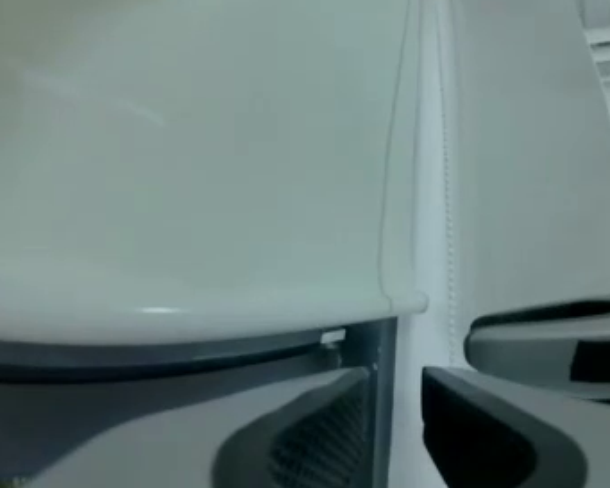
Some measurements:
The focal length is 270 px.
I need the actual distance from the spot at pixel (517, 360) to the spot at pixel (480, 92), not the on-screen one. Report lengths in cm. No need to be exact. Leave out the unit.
30

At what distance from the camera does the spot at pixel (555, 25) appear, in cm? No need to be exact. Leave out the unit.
17

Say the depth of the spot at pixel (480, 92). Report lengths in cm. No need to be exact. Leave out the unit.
24

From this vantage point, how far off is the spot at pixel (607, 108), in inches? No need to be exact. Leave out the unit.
5

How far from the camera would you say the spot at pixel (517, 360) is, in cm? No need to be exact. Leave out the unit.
9

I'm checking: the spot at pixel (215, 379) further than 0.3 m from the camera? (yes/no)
no

